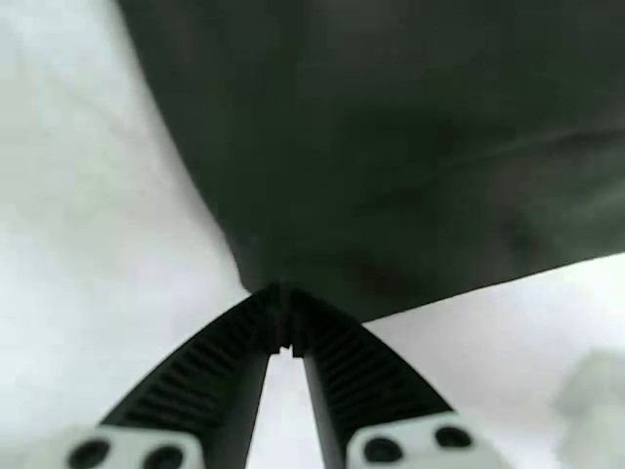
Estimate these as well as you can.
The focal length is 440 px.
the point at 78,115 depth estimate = 5.5 inches.
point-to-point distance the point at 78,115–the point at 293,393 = 5.1 inches.
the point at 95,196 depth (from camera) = 5.9 inches.
